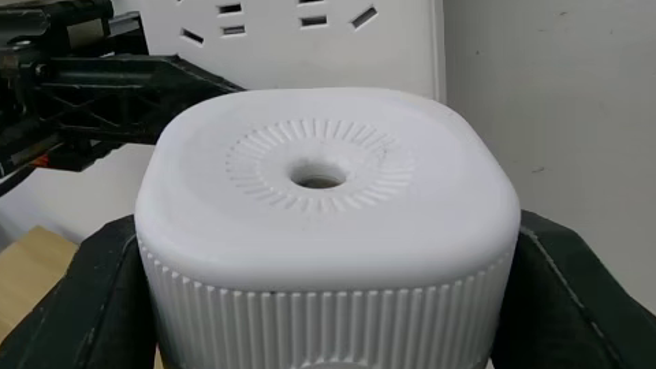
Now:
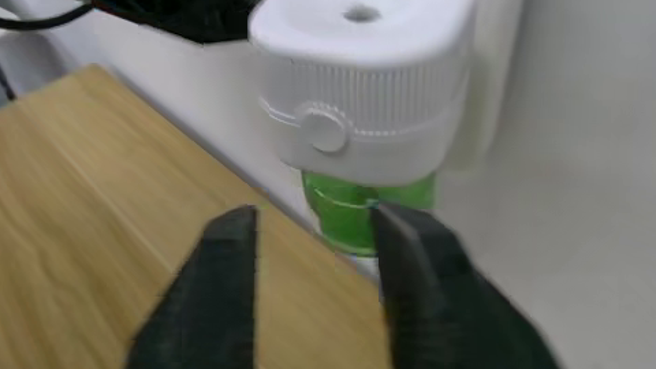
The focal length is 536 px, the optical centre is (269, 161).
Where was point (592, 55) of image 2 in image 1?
[522, 131]
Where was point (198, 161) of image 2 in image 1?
hidden
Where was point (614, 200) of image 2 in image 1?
hidden
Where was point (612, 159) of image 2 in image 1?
[572, 223]
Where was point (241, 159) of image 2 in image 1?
hidden
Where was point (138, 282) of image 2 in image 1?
out of view
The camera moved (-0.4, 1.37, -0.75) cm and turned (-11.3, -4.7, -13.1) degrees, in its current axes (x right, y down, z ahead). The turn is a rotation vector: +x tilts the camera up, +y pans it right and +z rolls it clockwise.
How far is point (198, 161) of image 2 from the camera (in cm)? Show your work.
Match in image 1: hidden, so can't triangulate
Depth ≈ 49.8 cm
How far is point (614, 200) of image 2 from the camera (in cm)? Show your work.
Match in image 1: hidden, so can't triangulate
Depth ≈ 21.4 cm
